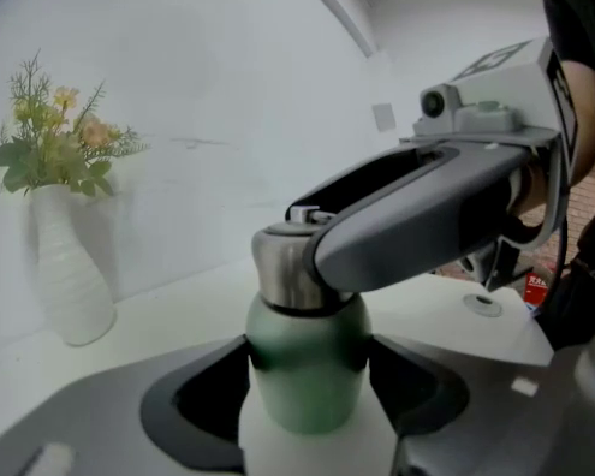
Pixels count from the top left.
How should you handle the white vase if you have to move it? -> Grip it gently around the body and keep it upright so it doesn't tip over or break.
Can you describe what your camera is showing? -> A green container with a metallic top is between the jaws of a gripper while a second gripper reaches its top, with a vase of flowers on a white surface to the left.
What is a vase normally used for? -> It is normally used to hold and display flowers.
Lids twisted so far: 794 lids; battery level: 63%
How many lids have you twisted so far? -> 794 lids
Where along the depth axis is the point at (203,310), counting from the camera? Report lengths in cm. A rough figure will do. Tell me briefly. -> Depth: 24 centimetres.
